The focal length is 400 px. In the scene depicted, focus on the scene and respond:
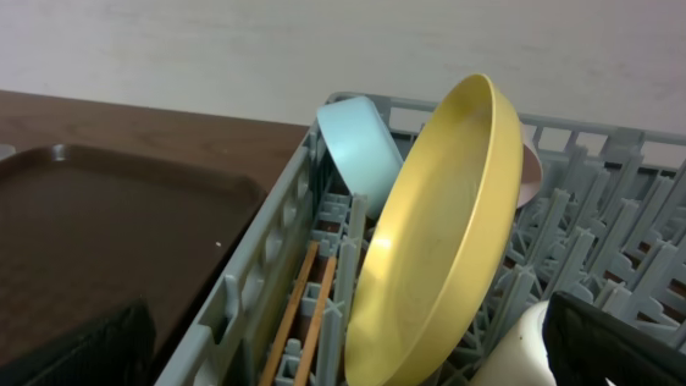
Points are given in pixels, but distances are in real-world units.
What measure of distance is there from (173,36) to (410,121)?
0.370 m

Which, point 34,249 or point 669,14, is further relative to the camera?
point 669,14

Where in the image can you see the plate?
(443, 247)

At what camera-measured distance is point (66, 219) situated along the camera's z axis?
1.256 ft

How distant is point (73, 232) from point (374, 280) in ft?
0.934

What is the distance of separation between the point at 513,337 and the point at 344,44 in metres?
0.462

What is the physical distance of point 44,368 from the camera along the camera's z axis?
0.203 feet

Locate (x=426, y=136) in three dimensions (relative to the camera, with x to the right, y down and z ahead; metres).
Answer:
(0.063, -0.043, 0.300)

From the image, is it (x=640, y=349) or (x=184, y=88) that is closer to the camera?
(x=640, y=349)

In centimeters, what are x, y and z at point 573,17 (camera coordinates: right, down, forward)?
(30.3, -23.0, 51.2)

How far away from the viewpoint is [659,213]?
44.3cm

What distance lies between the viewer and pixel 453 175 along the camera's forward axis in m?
0.275

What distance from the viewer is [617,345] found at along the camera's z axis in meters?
0.072

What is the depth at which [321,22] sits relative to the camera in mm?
545

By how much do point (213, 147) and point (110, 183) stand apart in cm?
14.1

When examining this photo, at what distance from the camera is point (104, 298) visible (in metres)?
0.307

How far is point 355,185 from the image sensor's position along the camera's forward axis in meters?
0.345

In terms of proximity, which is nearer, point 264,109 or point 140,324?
point 140,324
